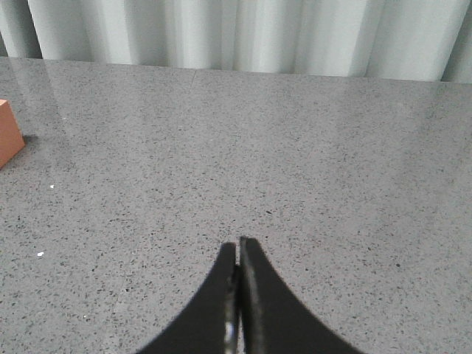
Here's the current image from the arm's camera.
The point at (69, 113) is 0.0 centimeters above the table.
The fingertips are 16.5 centimeters off the table.
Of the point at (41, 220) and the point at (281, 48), the point at (41, 220) is lower.
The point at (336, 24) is 8.5 centimeters above the table.
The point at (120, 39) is 4.5 centimeters above the table.
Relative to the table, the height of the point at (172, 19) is 7.5 centimeters.
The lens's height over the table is 26.1 centimeters.
